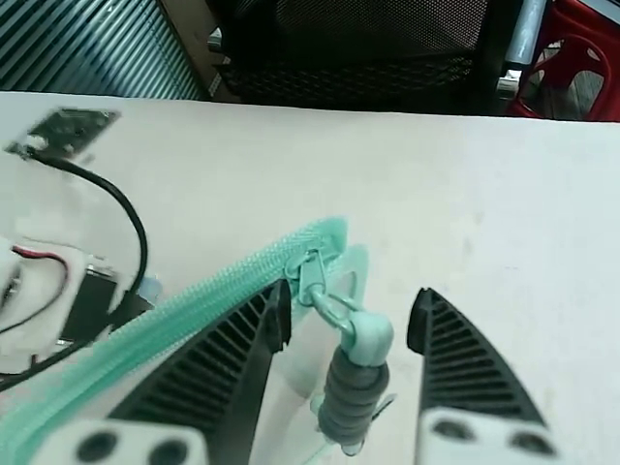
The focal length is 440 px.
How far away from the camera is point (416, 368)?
30.1cm

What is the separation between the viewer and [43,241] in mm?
381

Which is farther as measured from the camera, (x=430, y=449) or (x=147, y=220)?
(x=147, y=220)

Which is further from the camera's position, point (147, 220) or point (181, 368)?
point (147, 220)

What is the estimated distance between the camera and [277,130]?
41.5 centimetres

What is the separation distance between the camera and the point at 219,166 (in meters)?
0.40

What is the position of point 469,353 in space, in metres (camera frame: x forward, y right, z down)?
(0.101, 0.034, 0.028)

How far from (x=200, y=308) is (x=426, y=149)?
29.8cm

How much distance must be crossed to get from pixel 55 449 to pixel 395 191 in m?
0.33

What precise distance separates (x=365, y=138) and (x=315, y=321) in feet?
0.58

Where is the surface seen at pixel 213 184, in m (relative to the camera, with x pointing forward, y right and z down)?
(0.393, -0.097, -0.044)

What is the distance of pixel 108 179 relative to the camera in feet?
1.33

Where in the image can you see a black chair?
(358, 49)

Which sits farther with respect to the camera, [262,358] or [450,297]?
[450,297]

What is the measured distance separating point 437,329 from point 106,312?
0.999 feet

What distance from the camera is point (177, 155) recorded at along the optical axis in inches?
16.24

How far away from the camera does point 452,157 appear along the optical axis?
38.1 cm

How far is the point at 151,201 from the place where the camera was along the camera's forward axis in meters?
0.39
